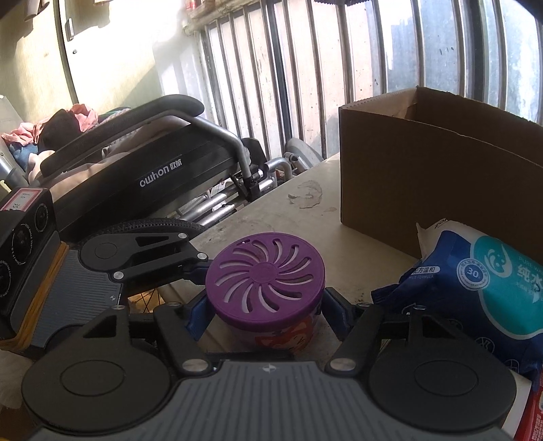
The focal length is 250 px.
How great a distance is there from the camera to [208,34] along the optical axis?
1.050 meters

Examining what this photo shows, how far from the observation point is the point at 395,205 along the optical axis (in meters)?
0.183

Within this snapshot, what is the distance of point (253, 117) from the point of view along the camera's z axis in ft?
3.818

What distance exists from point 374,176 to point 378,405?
174 mm

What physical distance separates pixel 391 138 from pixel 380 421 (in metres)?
0.169

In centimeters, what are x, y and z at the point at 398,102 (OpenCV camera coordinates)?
(14.6, -14.8, 23.4)

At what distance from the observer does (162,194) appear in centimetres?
43.2

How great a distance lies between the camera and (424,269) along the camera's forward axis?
11.8cm

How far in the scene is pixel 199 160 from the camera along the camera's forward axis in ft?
1.516

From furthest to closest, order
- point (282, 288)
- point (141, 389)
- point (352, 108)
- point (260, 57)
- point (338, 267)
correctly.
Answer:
point (260, 57) → point (338, 267) → point (352, 108) → point (282, 288) → point (141, 389)

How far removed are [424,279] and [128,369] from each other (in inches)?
5.28

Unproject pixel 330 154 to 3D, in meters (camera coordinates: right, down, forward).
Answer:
(0.236, -0.306, 0.942)

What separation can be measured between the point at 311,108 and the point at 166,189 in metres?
0.694

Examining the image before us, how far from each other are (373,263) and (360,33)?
0.753 m

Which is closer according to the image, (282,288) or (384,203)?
(282,288)

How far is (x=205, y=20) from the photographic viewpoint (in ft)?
3.106

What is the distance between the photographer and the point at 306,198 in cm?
28.7

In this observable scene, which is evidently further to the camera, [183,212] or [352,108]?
[183,212]

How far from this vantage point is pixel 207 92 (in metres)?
1.344

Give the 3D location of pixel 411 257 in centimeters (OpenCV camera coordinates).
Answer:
(12.2, 2.2, 19.4)

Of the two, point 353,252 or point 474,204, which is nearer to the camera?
point 474,204

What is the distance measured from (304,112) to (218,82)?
0.627m

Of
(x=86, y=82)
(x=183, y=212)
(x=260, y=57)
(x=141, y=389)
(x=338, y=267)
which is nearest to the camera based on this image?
(x=141, y=389)
